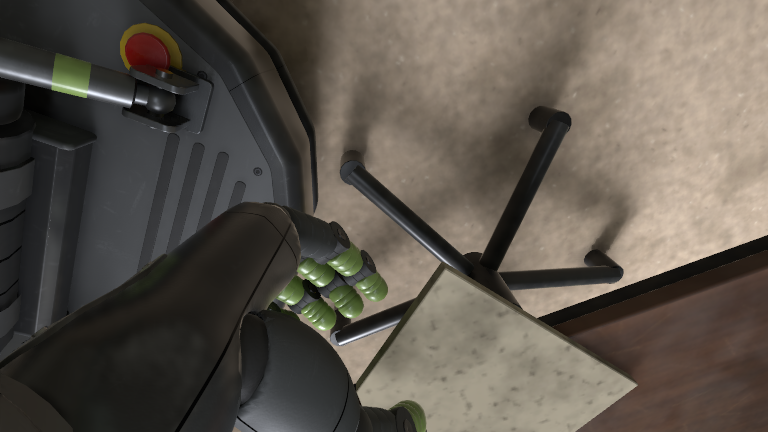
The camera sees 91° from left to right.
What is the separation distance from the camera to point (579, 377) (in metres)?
0.221

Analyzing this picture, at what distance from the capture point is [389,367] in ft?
0.669

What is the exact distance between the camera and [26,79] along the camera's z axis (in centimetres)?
24.8

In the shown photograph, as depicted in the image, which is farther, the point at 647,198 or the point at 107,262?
the point at 647,198

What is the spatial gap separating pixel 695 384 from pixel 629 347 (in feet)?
0.217

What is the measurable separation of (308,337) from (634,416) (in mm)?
262

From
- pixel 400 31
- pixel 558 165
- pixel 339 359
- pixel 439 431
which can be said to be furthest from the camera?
pixel 558 165

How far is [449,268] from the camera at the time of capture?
7.25 inches

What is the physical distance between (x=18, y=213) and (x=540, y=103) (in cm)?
65.1

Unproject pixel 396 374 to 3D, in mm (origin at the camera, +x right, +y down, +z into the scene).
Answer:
(7, 87, 206)

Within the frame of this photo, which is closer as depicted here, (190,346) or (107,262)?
(190,346)

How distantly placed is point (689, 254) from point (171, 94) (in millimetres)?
927

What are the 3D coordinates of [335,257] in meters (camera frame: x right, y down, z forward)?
(-0.023, 0.020, 0.182)

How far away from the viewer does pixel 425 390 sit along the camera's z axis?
0.700 feet

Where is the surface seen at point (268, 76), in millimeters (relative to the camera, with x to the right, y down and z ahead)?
(-112, -136, 368)

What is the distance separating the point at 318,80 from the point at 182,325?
0.541 meters

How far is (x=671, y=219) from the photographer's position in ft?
2.374

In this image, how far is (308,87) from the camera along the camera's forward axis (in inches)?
22.33

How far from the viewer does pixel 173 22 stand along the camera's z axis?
30.5cm

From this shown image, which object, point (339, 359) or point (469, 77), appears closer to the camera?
point (339, 359)

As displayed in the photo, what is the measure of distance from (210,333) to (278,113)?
12.12 inches

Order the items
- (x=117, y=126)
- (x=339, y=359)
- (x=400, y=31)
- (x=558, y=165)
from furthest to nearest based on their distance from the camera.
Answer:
(x=558, y=165)
(x=400, y=31)
(x=117, y=126)
(x=339, y=359)

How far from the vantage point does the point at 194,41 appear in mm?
312
